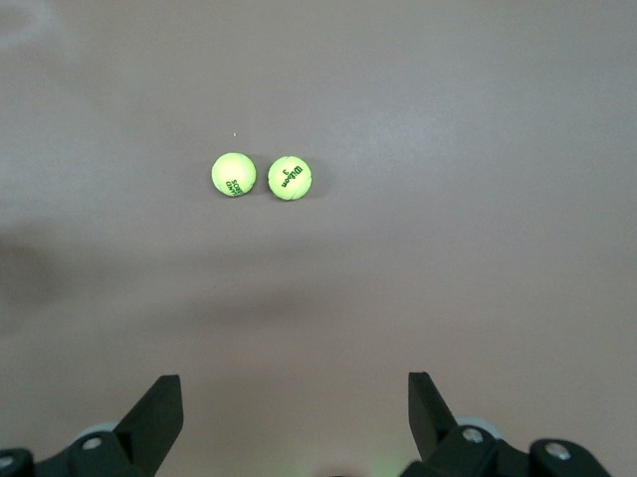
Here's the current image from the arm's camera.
Width-wise, the tennis ball at (233, 169) comes in at 6.6 cm.
